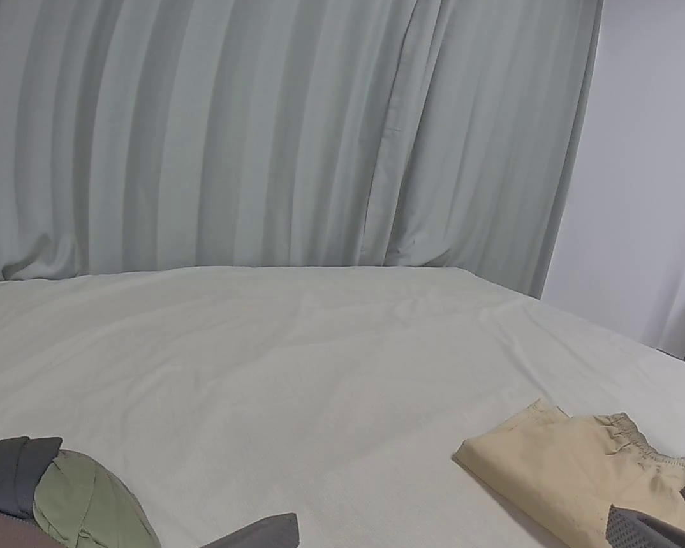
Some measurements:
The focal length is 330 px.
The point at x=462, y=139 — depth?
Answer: The camera sees the point at x=462, y=139 at a depth of 145 cm.
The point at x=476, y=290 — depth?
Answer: The camera sees the point at x=476, y=290 at a depth of 121 cm.
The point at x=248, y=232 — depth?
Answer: The camera sees the point at x=248, y=232 at a depth of 120 cm.
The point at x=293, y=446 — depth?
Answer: The camera sees the point at x=293, y=446 at a depth of 33 cm.
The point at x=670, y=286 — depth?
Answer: The camera sees the point at x=670, y=286 at a depth of 152 cm.
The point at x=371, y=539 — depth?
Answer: The camera sees the point at x=371, y=539 at a depth of 22 cm.
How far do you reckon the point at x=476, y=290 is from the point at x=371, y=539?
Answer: Straight-line distance, the point at x=476, y=290 to the point at x=371, y=539: 112 cm.
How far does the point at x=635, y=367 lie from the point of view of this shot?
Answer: The image puts the point at x=635, y=367 at a depth of 58 cm.
